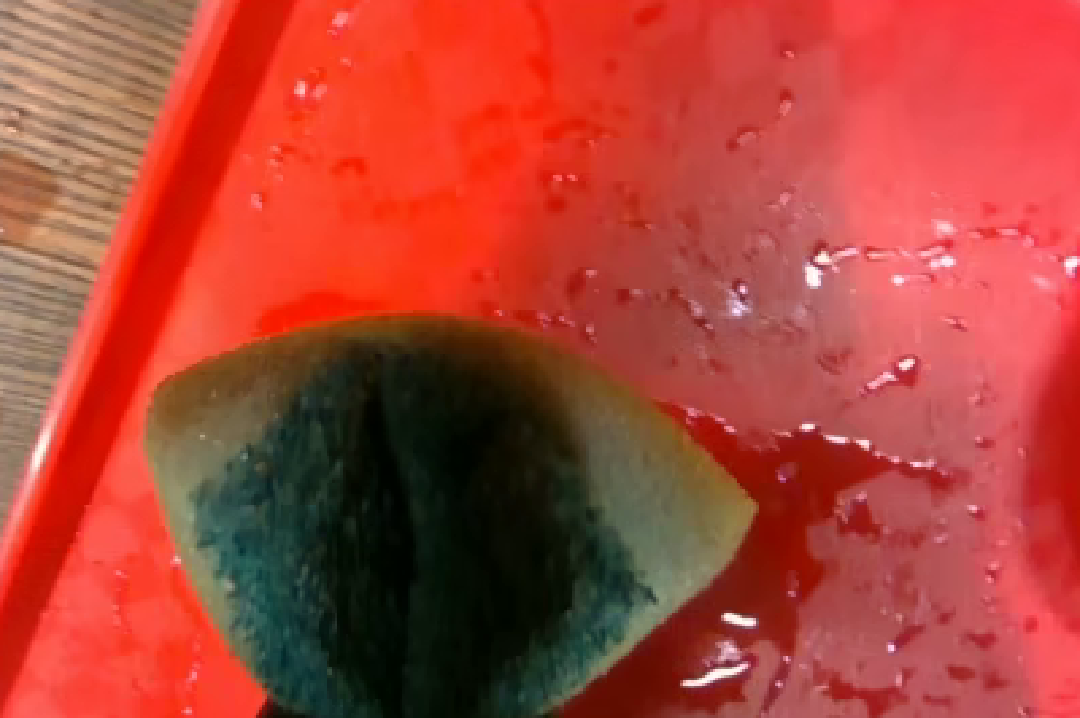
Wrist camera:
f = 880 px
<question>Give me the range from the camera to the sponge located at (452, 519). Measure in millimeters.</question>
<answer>The camera is 76 millimeters from the sponge located at (452, 519).</answer>
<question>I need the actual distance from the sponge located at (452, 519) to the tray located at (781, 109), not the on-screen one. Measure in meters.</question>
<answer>About 0.128 meters apart.</answer>
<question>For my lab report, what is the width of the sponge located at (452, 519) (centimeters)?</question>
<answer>Roughly 4.6 centimeters.</answer>
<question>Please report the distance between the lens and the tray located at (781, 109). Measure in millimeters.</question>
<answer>It's about 168 millimeters away.</answer>
